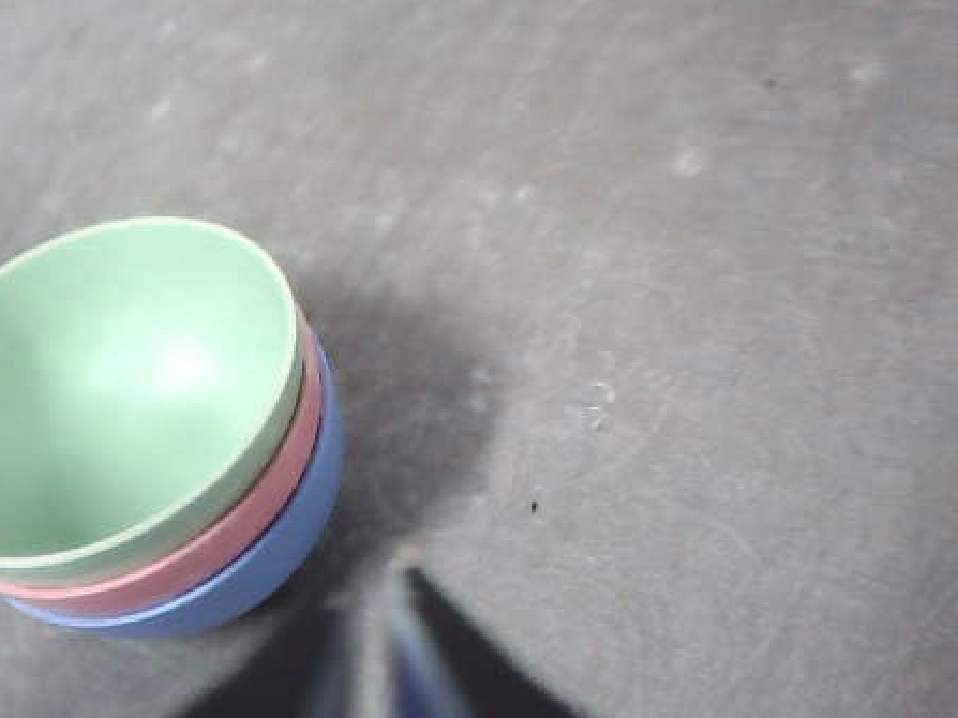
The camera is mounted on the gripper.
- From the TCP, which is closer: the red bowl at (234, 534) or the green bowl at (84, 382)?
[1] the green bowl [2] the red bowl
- 2
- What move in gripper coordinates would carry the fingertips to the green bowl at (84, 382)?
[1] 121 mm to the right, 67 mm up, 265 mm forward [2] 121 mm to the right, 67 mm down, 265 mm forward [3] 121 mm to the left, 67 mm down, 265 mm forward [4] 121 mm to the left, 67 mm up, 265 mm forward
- 3
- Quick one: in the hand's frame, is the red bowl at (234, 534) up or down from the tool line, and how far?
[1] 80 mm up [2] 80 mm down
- 2
